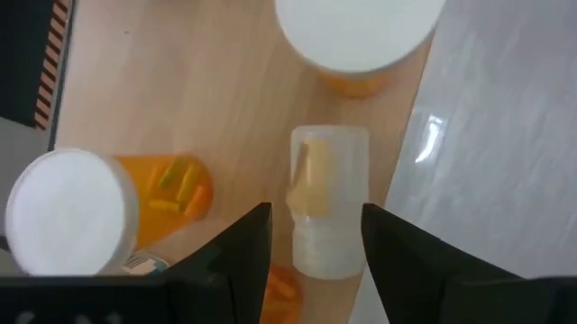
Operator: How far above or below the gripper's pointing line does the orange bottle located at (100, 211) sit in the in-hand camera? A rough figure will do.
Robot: up: 12 millimeters
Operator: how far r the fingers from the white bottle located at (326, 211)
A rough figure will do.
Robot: approximately 21 millimeters
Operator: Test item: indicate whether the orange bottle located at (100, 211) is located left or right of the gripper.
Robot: left
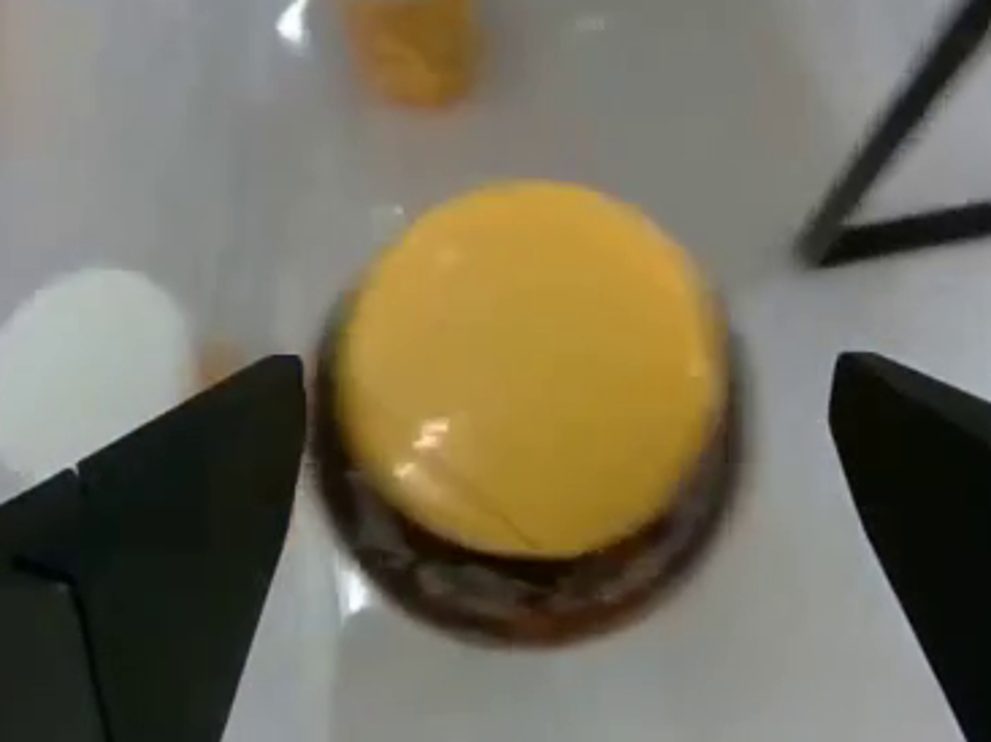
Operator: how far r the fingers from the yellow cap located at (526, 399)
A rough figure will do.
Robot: approximately 9 millimeters
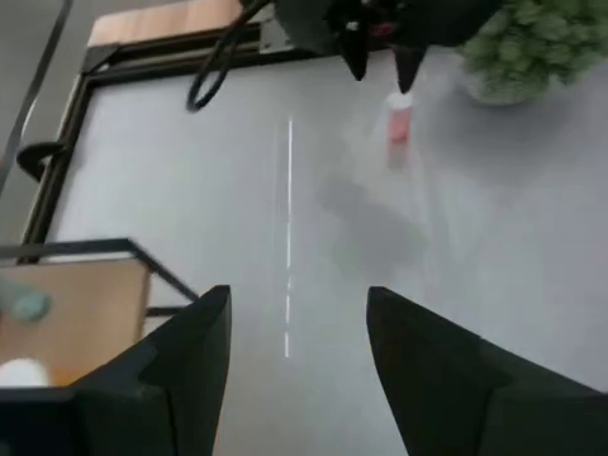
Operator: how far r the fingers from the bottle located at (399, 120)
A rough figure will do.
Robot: approximately 398 millimeters
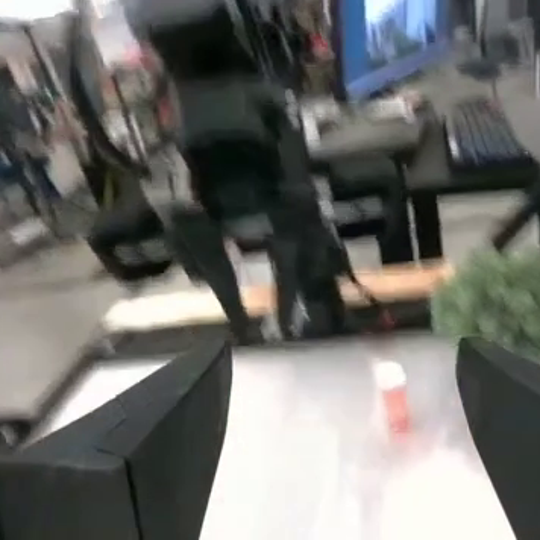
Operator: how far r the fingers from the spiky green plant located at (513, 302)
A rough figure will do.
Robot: approximately 374 millimeters
